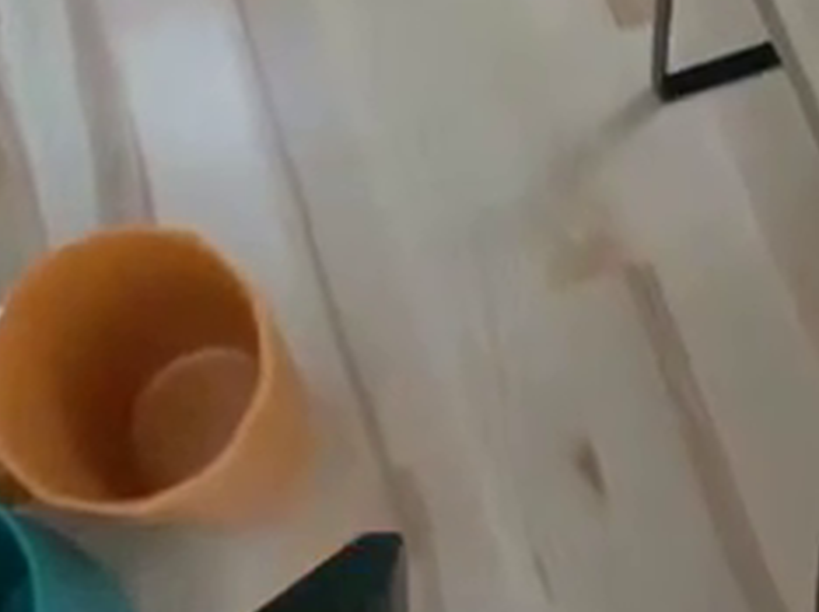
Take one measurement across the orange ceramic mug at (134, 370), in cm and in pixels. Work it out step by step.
Real size ≈ 9.4 cm
Opposite edges: (113, 516), (156, 229)
Size in the image = √((156 − 113)² + (516 − 229)²) = 290 px
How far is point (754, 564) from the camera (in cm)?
40.1
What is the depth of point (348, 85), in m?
0.46
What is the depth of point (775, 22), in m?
0.30
